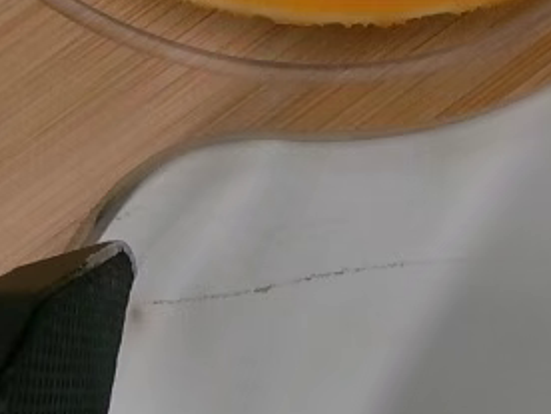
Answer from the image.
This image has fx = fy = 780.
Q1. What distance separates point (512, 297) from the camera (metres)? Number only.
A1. 0.148

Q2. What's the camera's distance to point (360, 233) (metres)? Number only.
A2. 0.150

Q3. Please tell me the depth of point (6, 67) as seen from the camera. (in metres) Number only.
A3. 0.142

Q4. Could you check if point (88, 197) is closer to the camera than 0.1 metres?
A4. no

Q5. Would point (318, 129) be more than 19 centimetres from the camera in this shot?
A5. no

